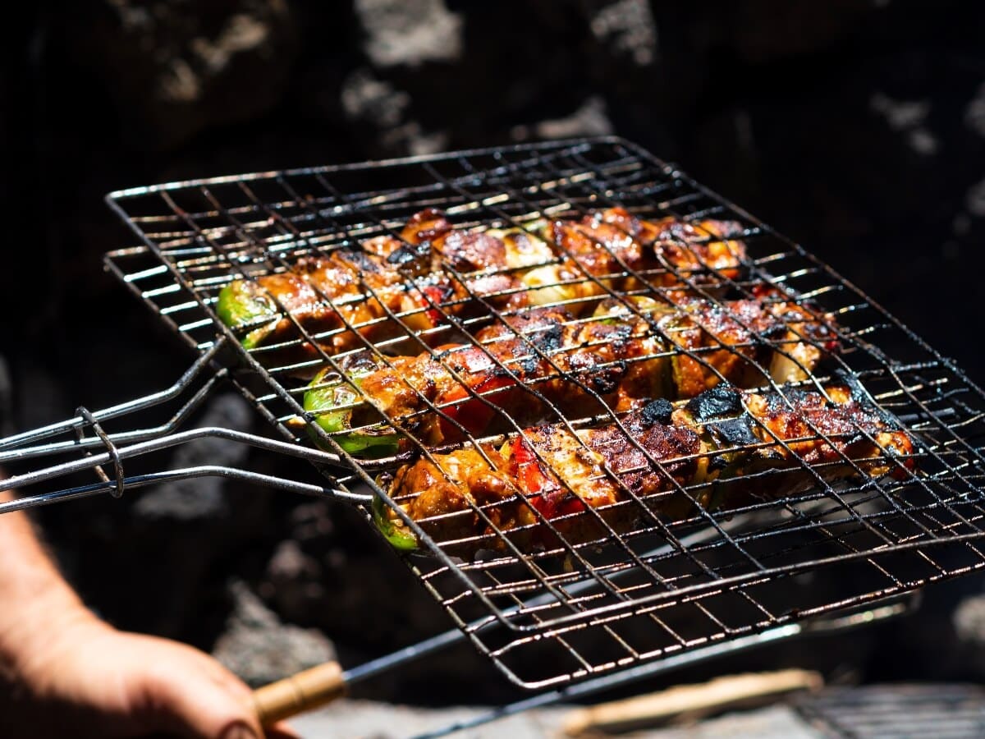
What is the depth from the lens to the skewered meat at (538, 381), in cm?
83.8
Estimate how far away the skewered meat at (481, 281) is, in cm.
89.3
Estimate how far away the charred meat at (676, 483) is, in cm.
80.1
